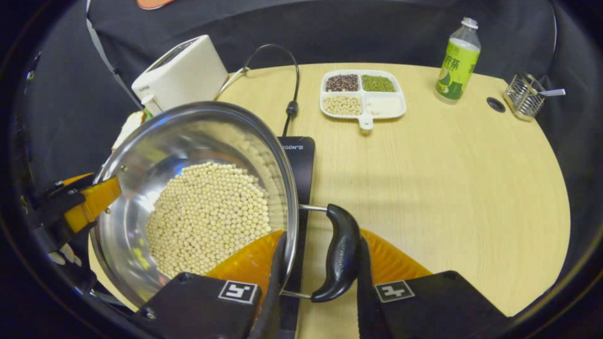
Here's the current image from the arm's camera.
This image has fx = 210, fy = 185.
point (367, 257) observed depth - 10 cm
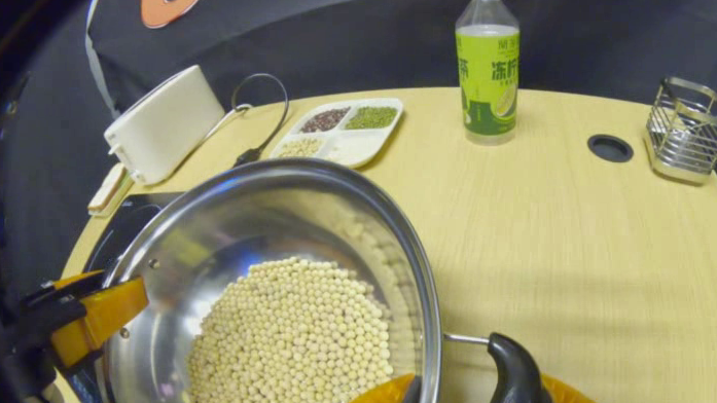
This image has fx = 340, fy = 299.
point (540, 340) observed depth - 18 cm
